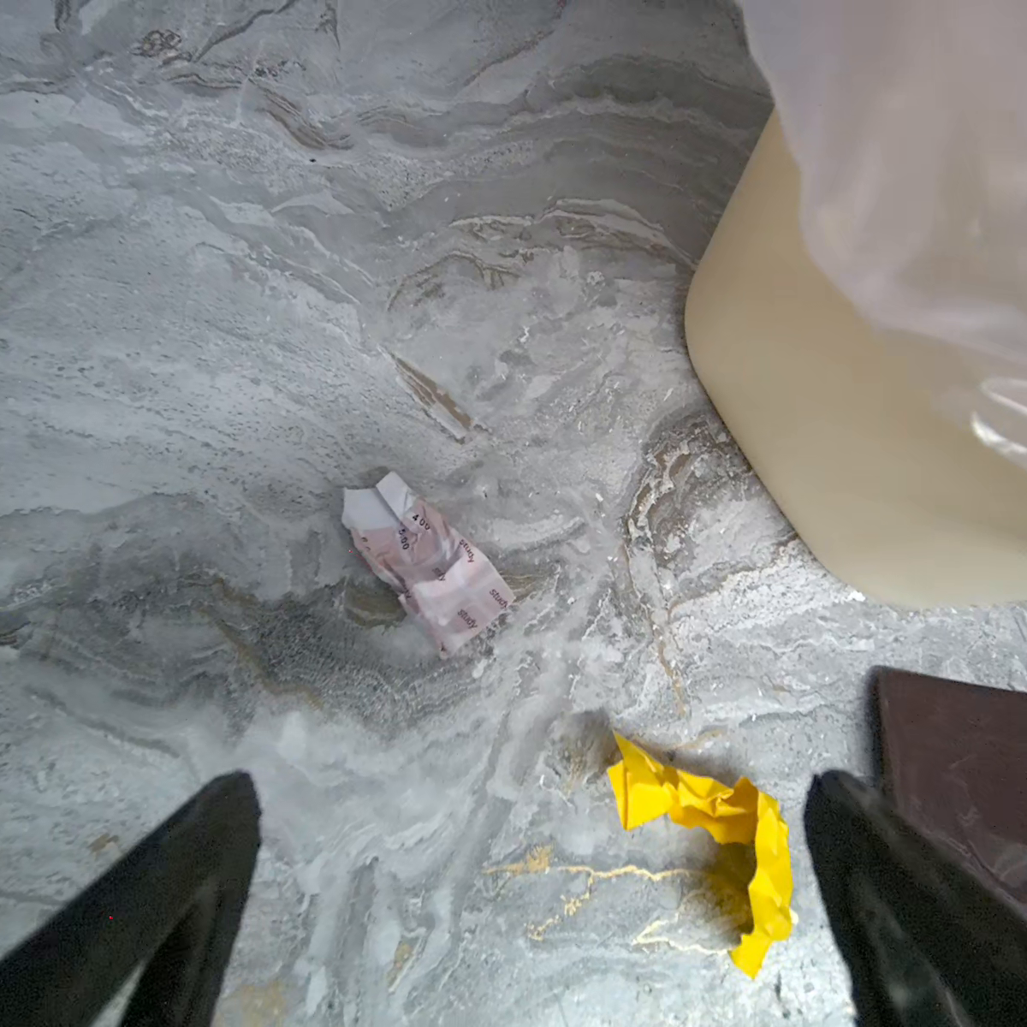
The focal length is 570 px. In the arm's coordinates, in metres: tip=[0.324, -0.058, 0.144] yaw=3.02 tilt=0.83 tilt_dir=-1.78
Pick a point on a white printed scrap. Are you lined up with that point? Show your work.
White printed scrap: at (423, 558)
Spot straight below the gripper: (496, 760)
Offset right in the image ≈ -0.032 m
Offset up in the image ≈ 0.069 m
Image right, in the arm's axes = (cos(yaw), sin(yaw)) = (cos(3.02), sin(3.02)) = (-0.993, 0.121)
Image up, in the arm's axes = (-sin(yaw), cos(yaw)) = (-0.121, -0.993)
Move = offset right × image right + offset up × image up = -0.032 × (-0.993, 0.121) + 0.069 × (-0.121, -0.993) = (0.023, -0.072) m
New position = tip + move = (0.324, -0.058) + (0.023, -0.072) = (0.347, -0.130) m
Length of the move = √(0.023² + (-0.072)²) = 0.076 m
Lined up (within 0.02 m)? 0.076 ≥ 0.02, so no
